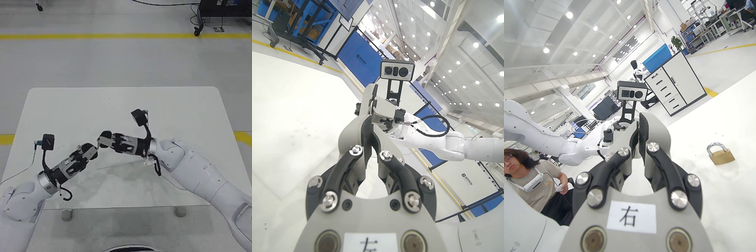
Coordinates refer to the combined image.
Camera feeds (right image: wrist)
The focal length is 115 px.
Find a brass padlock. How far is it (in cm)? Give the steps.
Pixel: (720, 155)
Edges: (710, 159), (728, 148)
Apparent size = √((728 - 710)² + (159 - 148)²) = 21 px
Real size ≈ 4.2 cm
Distance = focal length · real size / apparent size = 115 · 4.2 / 21 = 23.0 cm
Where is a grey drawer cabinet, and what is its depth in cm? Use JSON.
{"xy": [674, 88], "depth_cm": 162.1}
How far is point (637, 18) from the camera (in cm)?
530.0
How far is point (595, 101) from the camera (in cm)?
549.0
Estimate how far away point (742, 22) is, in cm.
264.5
